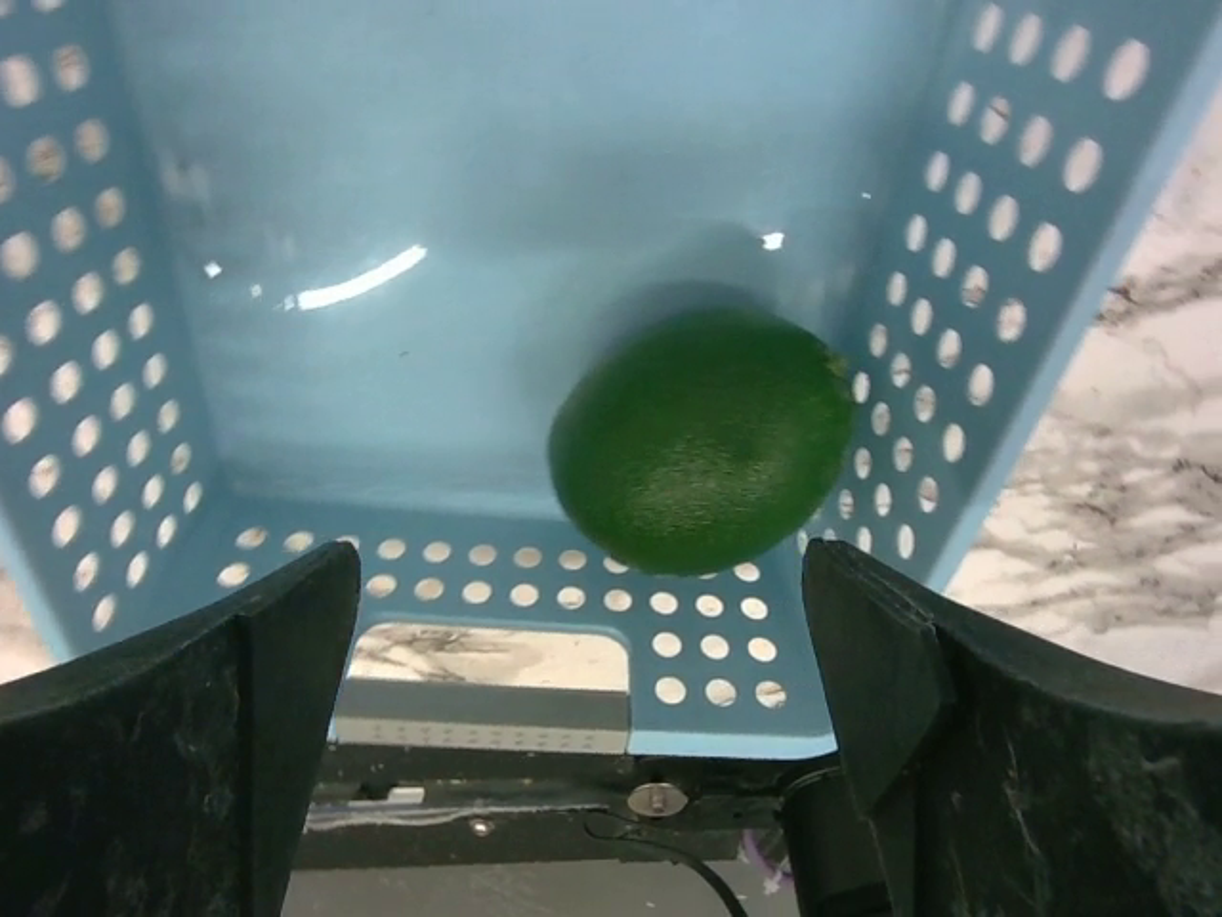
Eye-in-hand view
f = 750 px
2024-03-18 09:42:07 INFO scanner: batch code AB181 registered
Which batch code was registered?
The batch code registered was AB181.
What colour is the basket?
The basket is light blue.
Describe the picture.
A rounded green fruit sits in a blue plastic basket with holes in its sides, with two dark gripper fingers in the foreground.
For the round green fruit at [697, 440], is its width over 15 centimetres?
No
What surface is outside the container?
A white, marble-patterned surface
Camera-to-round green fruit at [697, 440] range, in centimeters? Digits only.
18.3
